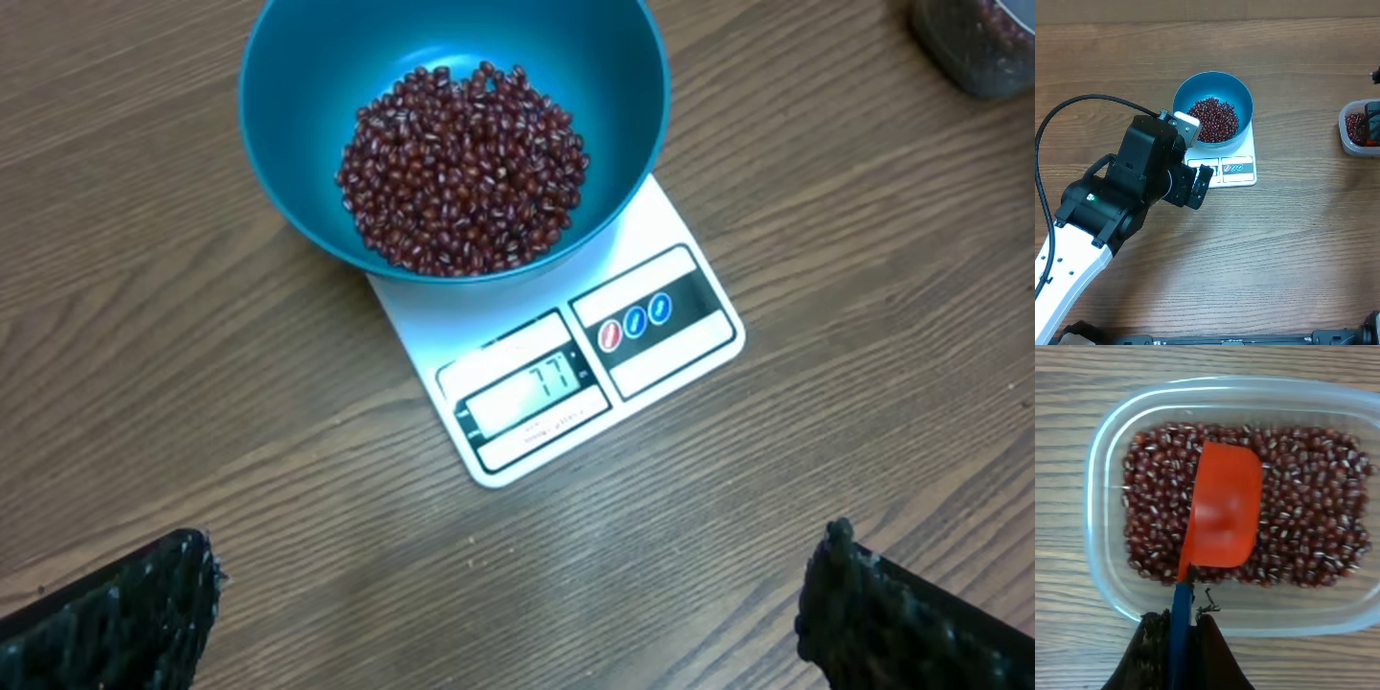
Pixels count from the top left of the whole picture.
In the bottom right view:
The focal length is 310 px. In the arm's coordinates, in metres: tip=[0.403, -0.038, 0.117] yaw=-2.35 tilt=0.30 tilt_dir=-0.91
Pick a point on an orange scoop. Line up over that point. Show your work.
Orange scoop: pixel (1221, 509)
Where the gripper would land: (1187, 630)
Offset right in the image ≈ 0.016 m
Offset up in the image ≈ 0.033 m
Image right, in the arm's axes = (cos(yaw), sin(yaw)) = (cos(-2.35), sin(-2.35)) = (-0.703, -0.711)
Image up, in the arm's axes = (-sin(yaw), cos(yaw)) = (0.711, -0.703)
Move = offset right × image right + offset up × image up = 0.016 × (-0.703, -0.711) + 0.033 × (0.711, -0.703) = (0.012, -0.035) m
New position = tip + move = (0.403, -0.038) + (0.012, -0.035) = (0.415, -0.073) m
Length of the move = √(0.012² + (-0.035)²) = 0.037 m
Lined up before the move (within 0.02 m)? 0.037 ≥ 0.02, so no
